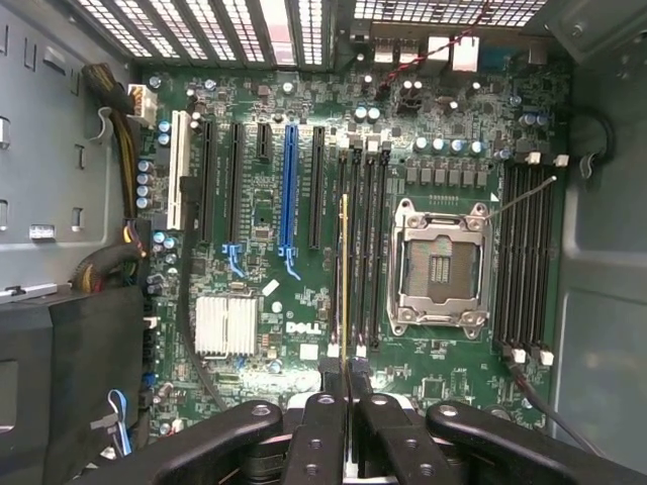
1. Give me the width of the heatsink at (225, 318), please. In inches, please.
1.8
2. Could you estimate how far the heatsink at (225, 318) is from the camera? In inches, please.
11.7
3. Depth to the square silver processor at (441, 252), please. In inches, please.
11.7
